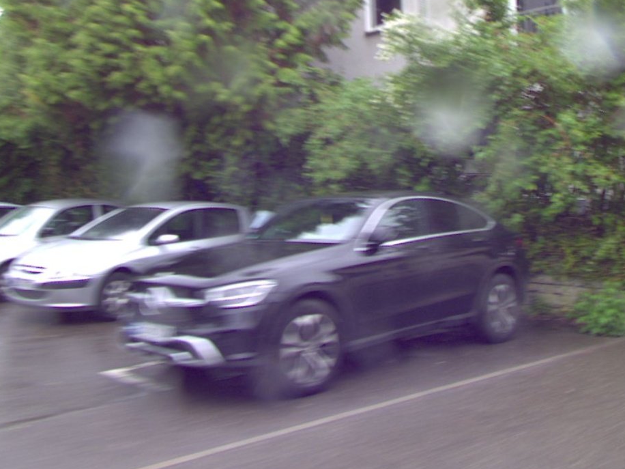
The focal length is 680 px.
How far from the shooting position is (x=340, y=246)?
219 inches

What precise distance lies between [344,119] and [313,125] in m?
1.77

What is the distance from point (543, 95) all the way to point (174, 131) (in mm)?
6565

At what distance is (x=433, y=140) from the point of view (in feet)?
30.5

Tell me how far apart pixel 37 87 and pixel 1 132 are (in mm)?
4415

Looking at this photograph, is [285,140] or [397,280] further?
[285,140]

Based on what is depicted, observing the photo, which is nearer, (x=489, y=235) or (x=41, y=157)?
(x=489, y=235)

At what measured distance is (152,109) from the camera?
1227 centimetres

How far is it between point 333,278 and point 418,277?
1122mm

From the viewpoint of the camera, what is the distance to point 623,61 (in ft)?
25.8

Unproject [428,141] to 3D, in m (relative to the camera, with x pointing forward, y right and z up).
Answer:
(9.32, 1.62, 1.24)

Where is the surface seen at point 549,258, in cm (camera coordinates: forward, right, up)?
(859, 300, -28)

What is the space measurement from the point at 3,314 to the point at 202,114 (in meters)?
4.41

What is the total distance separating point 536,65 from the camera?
8.16 m

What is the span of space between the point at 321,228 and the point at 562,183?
271 centimetres

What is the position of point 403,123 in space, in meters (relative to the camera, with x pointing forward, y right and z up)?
(9.19, 1.25, 1.47)

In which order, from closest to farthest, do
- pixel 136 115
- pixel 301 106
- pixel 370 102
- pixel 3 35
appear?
1. pixel 370 102
2. pixel 301 106
3. pixel 136 115
4. pixel 3 35

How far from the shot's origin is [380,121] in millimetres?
9165

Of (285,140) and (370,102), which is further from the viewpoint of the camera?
(285,140)

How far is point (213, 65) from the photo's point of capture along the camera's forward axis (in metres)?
11.1

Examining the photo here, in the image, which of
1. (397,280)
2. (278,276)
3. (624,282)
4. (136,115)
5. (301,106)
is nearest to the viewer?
(278,276)

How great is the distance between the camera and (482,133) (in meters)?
9.12

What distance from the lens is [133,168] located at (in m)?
13.4
